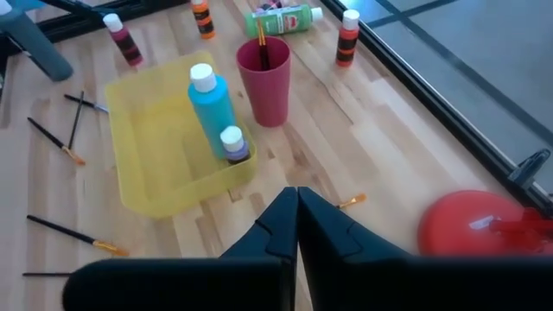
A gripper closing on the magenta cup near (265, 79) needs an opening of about 6.6 cm.
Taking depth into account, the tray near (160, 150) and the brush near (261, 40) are 24.3 cm apart.
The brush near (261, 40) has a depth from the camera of 40.1 cm.
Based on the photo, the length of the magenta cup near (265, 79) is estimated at 12.5 cm.
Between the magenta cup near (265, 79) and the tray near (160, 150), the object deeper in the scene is the tray.
